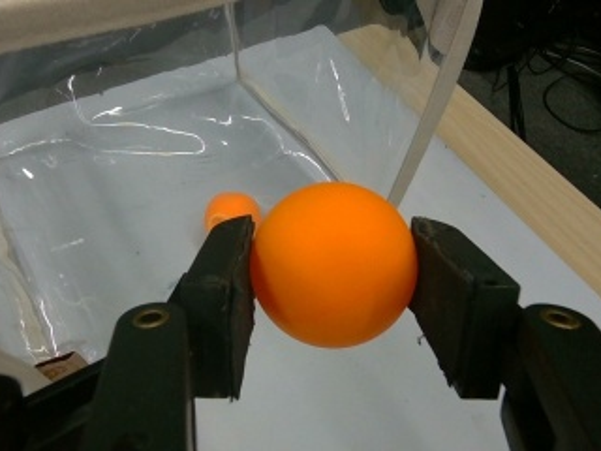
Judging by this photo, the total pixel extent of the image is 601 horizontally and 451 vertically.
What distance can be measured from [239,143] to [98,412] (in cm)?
31.2

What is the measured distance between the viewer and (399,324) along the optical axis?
279mm

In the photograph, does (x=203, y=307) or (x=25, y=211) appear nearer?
(x=203, y=307)

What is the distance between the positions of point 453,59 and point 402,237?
14.4 centimetres

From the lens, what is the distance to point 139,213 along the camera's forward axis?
30.3 centimetres

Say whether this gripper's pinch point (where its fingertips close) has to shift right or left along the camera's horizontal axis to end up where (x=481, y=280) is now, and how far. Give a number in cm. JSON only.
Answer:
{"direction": "right", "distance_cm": 2.2}

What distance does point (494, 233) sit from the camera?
0.325 meters

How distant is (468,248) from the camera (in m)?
0.082

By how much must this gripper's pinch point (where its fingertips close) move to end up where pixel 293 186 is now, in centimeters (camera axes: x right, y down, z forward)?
(-1.3, -3.7, 21.7)

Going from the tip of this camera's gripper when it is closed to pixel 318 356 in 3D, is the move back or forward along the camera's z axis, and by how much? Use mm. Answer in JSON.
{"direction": "forward", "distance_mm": 150}

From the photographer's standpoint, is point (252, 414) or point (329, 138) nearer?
point (252, 414)

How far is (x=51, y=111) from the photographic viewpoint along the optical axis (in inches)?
13.34

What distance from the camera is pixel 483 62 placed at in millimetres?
1443

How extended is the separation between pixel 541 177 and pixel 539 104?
1.238 metres

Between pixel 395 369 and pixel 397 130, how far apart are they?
0.706 feet

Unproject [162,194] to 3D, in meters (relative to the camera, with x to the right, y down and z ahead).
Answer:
(-0.106, -0.024, 0.313)

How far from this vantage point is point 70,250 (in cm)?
28.2

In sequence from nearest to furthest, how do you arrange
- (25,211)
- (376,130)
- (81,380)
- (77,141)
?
(81,380) → (25,211) → (77,141) → (376,130)

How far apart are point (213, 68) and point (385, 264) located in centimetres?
35.9

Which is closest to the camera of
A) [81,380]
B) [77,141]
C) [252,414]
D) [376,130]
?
[81,380]

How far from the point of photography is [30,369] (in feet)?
0.599

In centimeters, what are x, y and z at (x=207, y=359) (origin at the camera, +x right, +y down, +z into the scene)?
(-1.6, 2.4, 7.2)

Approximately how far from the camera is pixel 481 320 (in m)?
0.070

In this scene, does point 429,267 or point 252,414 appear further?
point 252,414

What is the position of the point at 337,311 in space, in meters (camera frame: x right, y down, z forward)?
(0.007, 0.017, 0.080)

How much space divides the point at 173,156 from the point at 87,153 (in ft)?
0.223

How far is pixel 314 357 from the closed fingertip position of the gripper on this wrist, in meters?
0.168
